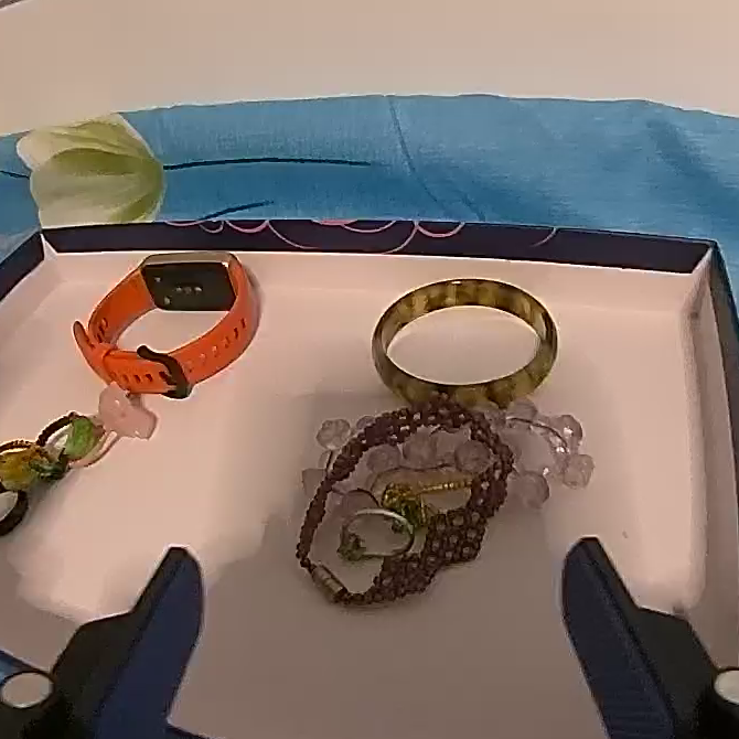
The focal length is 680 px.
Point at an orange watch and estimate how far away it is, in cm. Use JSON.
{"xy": [169, 279], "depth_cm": 26.1}
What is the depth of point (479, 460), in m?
0.18
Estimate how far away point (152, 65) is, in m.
0.34
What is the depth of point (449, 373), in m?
0.22
